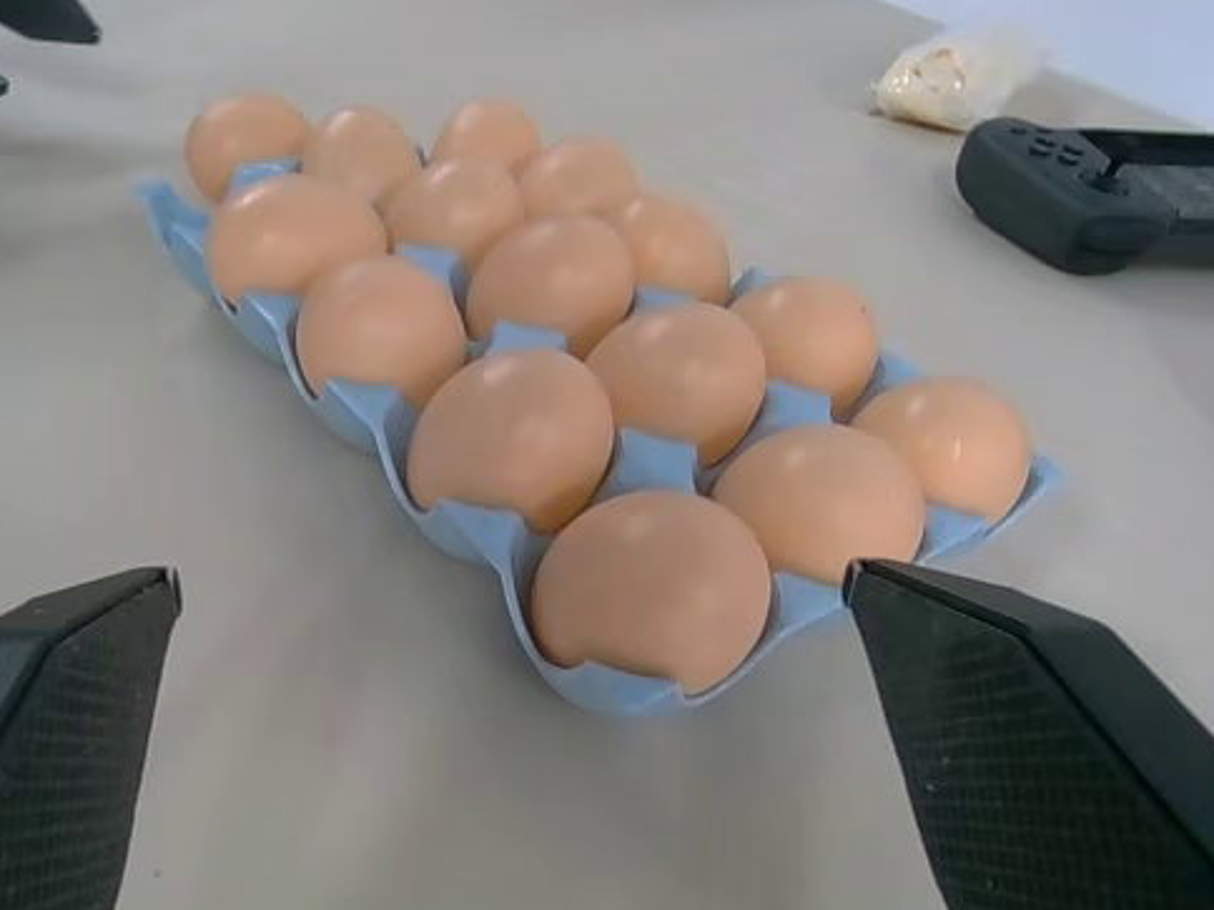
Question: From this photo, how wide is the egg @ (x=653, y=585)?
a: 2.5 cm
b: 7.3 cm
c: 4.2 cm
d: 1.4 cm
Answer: c: 4.2 cm

